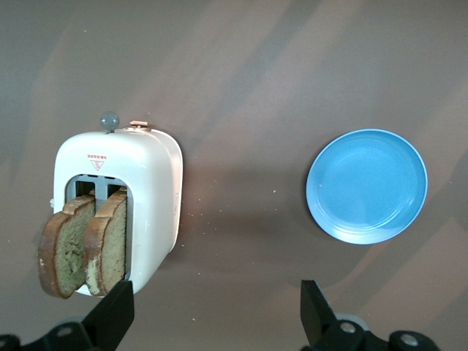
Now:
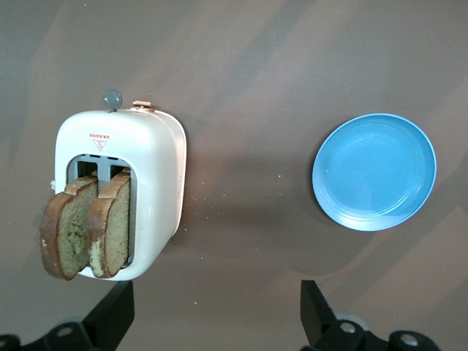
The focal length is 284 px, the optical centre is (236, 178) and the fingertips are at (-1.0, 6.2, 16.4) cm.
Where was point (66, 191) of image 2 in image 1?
[64, 211]
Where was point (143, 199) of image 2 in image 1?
[139, 216]
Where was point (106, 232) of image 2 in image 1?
[102, 251]
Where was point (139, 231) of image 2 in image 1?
[135, 248]
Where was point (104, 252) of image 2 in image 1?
[100, 270]
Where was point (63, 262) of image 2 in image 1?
[60, 281]
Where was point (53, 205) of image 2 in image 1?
[51, 225]
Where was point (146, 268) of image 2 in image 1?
[143, 284]
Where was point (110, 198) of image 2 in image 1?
[106, 217]
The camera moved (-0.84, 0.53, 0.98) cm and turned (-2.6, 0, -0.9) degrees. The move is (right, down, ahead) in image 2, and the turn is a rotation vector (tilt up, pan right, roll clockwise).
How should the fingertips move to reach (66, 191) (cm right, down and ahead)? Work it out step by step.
Same point in image 1: (64, 211)
Lens distortion: small
Without the rotation = (64, 211) rotated by (2.6, 0, 0.9) degrees = (64, 195)
Shift in y = 195 - 191 = 4 px, too small to triangulate
Depth by eye ≈ 31.5 cm
Right of the camera ≈ -19.1 cm
Down from the camera ≈ 1.5 cm
Offset = (right, down, depth) - fingertips = (-19.1, 1.5, 31.5) - (-1.0, 6.2, 16.4) = (-18.1, -4.7, 15.1) cm
Would closing now pinch that exact spot? no
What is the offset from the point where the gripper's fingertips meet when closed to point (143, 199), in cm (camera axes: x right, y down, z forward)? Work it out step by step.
Same point in image 1: (139, 216)
Lens distortion: small
Without the rotation = (139, 216) rotated by (2.6, 0, 0.9) degrees = (139, 201)
Shift in x = 139 - 143 = -4 px, too small to triangulate
Depth by eye ≈ 34.9 cm
Right of the camera = (x - centre x) · depth / focal length = (143 - 236) · 34.9 / 284 = -11.4 cm
Down from the camera = (y - centre y) · depth / focal length = (199 - 178) · 34.9 / 284 = 2.6 cm
Offset = (right, down, depth) - fingertips = (-11.4, 2.6, 34.9) - (-1.0, 6.2, 16.4) = (-10.4, -3.6, 18.5) cm
Would closing now pinch that exact spot? no
